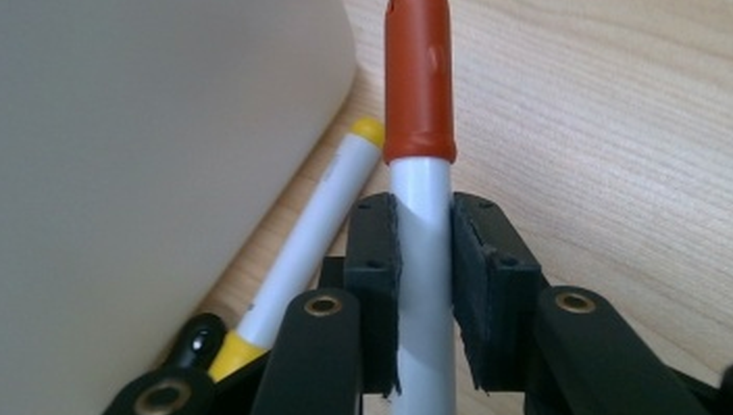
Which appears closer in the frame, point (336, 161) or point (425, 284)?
point (425, 284)

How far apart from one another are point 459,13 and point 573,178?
82mm

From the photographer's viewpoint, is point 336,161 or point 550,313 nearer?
point 550,313

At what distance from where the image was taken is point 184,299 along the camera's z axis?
0.15 meters

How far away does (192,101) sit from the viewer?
107mm

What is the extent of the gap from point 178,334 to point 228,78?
9.8 cm

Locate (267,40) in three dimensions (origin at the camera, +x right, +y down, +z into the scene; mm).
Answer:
(-26, -43, 117)

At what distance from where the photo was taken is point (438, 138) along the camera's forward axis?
98 millimetres

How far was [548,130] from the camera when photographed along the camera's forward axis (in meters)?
0.16

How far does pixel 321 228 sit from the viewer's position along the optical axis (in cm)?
16.2

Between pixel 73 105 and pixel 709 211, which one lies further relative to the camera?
pixel 709 211

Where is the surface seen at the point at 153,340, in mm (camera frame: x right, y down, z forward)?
(-70, 44, 152)

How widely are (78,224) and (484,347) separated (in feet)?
0.29

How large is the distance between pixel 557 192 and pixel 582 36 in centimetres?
6.3

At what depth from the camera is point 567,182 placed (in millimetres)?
156

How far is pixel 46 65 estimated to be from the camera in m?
0.08

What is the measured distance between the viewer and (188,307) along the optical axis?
0.16 metres
